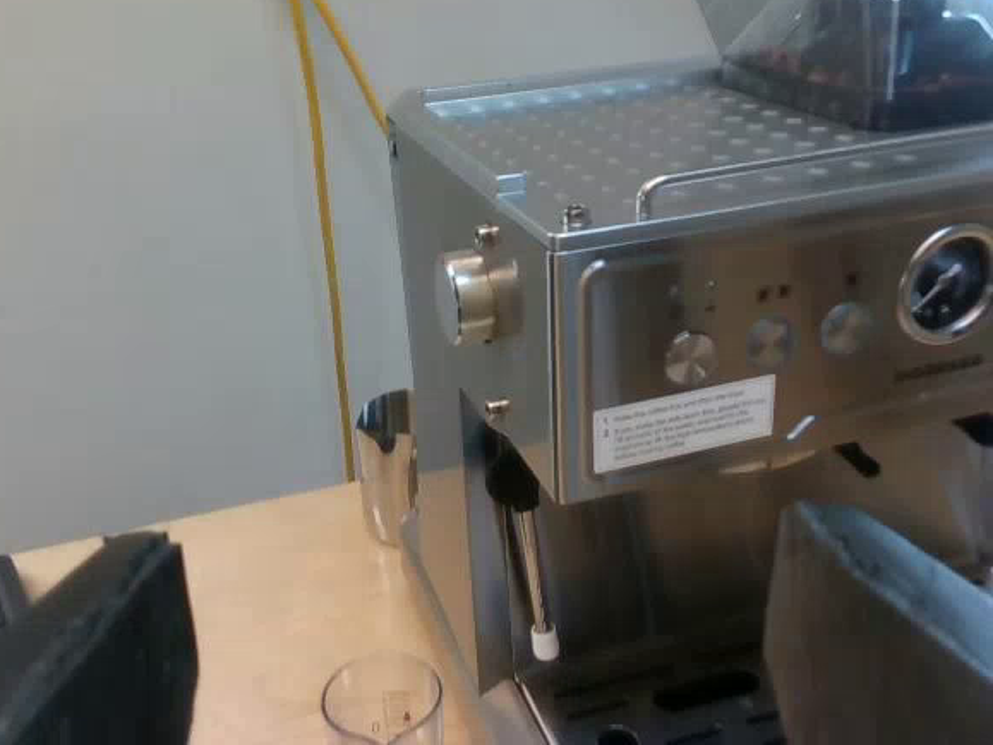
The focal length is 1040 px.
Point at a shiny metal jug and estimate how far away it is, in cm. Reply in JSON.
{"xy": [385, 466], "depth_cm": 72.1}
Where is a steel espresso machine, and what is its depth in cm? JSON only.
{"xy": [702, 366], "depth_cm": 35.8}
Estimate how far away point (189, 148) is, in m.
1.151
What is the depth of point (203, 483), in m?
1.308
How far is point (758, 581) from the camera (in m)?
0.555
